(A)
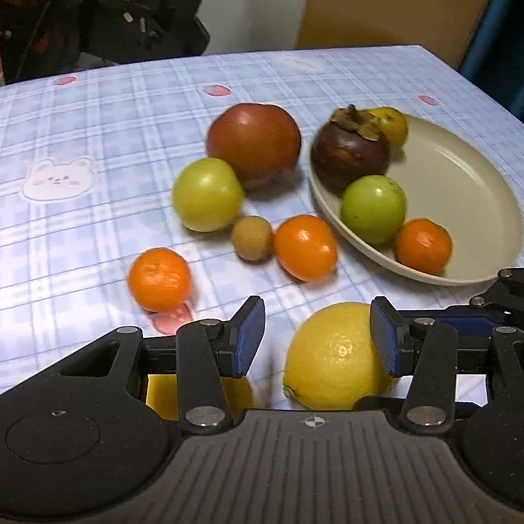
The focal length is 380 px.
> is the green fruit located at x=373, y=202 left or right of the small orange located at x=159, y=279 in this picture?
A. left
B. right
B
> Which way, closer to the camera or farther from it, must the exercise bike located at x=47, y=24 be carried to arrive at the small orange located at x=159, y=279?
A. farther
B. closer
B
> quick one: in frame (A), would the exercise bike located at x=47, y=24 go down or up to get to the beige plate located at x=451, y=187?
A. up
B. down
B
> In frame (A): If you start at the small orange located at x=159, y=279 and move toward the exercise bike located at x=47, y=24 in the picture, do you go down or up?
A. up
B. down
A
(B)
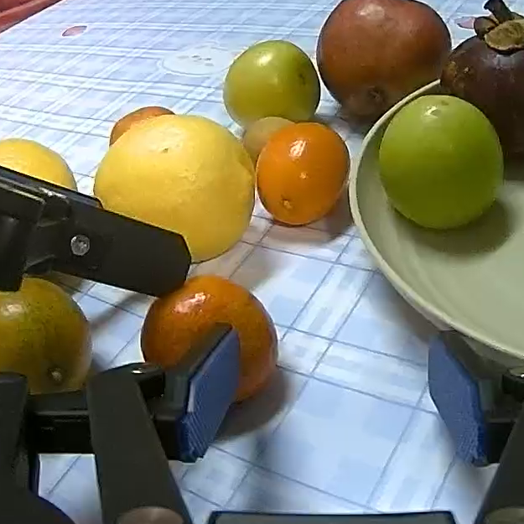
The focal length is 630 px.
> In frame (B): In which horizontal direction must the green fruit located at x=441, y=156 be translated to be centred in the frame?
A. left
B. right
A
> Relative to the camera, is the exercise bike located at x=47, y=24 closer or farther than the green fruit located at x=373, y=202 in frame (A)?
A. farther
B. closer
A
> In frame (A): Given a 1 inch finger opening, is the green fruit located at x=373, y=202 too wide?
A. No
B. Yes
B
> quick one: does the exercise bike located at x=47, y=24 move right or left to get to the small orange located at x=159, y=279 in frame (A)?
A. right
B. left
A
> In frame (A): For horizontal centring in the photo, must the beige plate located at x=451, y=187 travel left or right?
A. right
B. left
B
